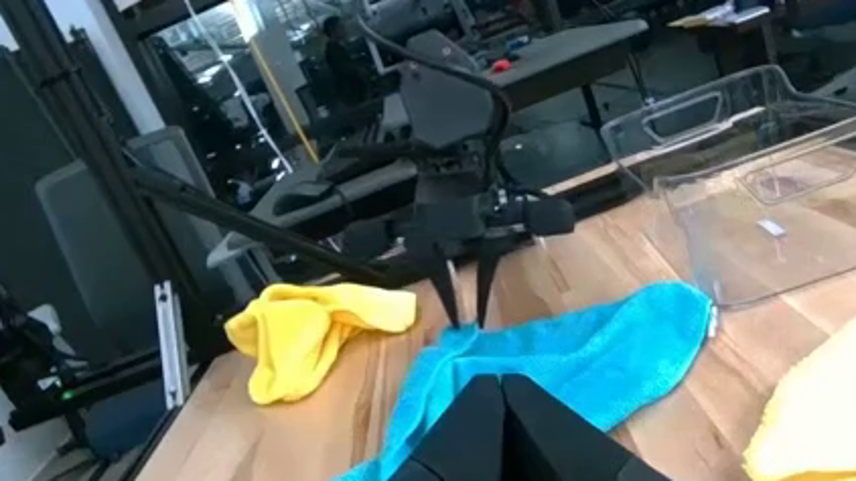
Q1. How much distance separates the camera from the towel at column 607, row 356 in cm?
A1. 45.1 centimetres

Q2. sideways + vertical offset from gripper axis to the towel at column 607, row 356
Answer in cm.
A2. 10.0 centimetres to the right, 14.3 centimetres down

